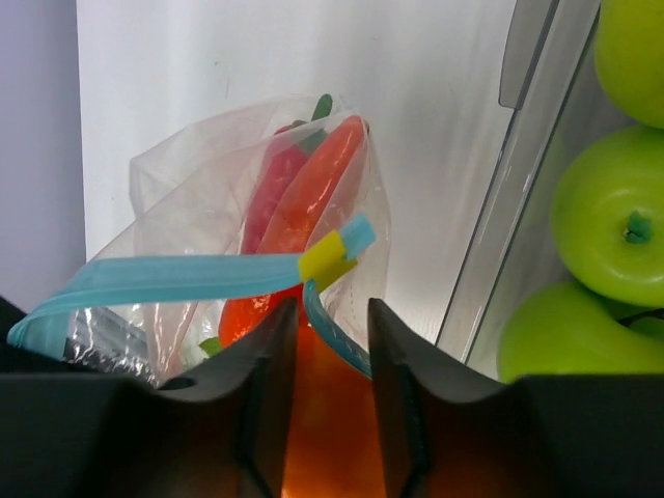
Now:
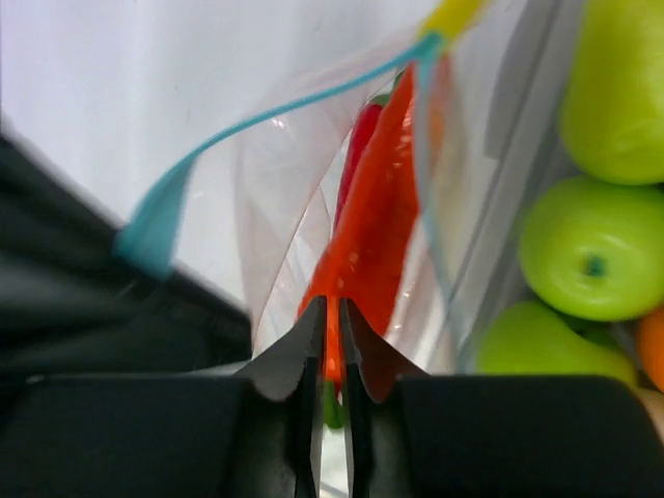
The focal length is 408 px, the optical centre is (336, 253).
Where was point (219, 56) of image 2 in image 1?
[254, 26]
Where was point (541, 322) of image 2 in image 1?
[574, 305]
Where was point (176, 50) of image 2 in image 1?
[217, 24]
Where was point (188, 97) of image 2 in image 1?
[227, 70]
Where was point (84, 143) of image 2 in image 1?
[143, 123]
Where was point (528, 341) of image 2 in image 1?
[556, 327]
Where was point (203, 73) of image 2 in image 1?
[240, 45]
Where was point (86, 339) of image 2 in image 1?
moved
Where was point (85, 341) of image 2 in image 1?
moved
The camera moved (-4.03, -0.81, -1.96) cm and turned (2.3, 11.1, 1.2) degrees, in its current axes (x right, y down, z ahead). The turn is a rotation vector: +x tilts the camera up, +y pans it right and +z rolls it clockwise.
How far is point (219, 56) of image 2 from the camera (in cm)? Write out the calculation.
Same point in image 1: (254, 26)
Lens distortion: small
Without the rotation = (254, 26) rotated by (-2.3, -11.1, -1.2) degrees = (165, 37)
Parallax in x = 165 − 219 = -54 px
Pixels from centre = 165 − 336 = -171 px
Depth = (focal length × move right − pixels from centre × move ahead) ÷ parallax = (408 × (-4.03) − (-171) × (-1.96)) ÷ (-54) = (-1644.24 − 335.16) ÷ (-54) = -1979.4 ÷ (-54) = 36.7 cm
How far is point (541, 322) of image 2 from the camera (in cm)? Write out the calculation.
Same point in image 1: (574, 305)
Lens distortion: small
Without the rotation = (574, 305) rotated by (-2.3, -11.1, -1.2) degrees = (480, 313)
Parallax in x = 480 − 541 = -61 px
Pixels from centre = 480 − 336 = 144 px
Depth = (focal length × move right − pixels from centre × move ahead) ÷ parallax = (408 × (-4.03) − 144 × (-1.96)) ÷ (-61) = (-1644.24 − (-282.24)) ÷ (-61) = -1362 ÷ (-61) = 22.3 cm
